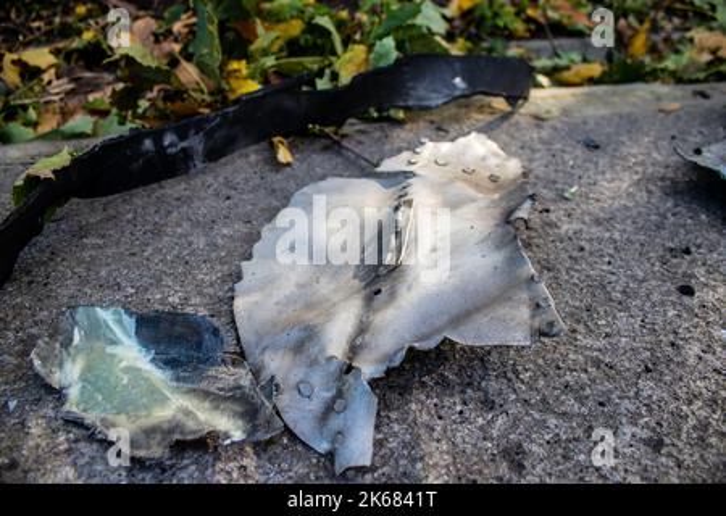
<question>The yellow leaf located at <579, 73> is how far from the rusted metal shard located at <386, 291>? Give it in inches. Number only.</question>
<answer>22.4</answer>
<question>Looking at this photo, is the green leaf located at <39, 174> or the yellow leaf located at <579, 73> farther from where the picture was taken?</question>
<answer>yellow leaf</answer>
